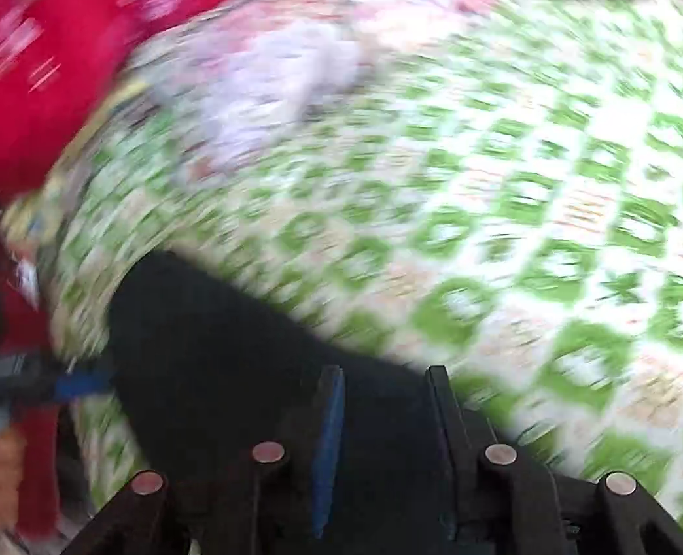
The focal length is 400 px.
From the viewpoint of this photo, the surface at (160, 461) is 22 cm away.
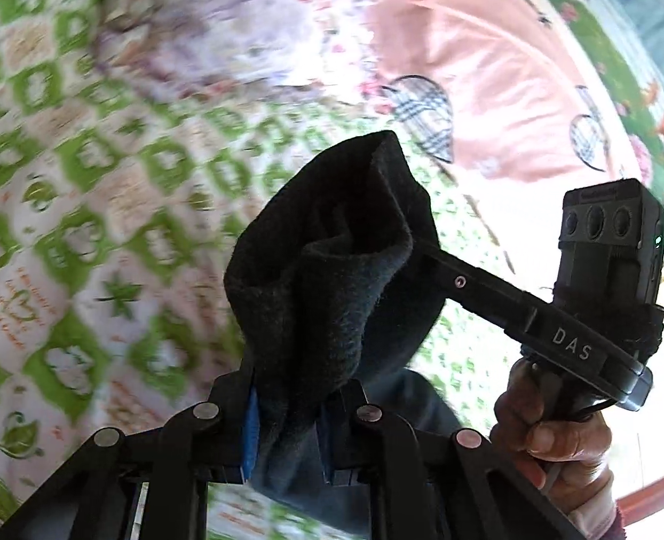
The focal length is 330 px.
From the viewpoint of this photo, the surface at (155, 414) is 14 cm away.
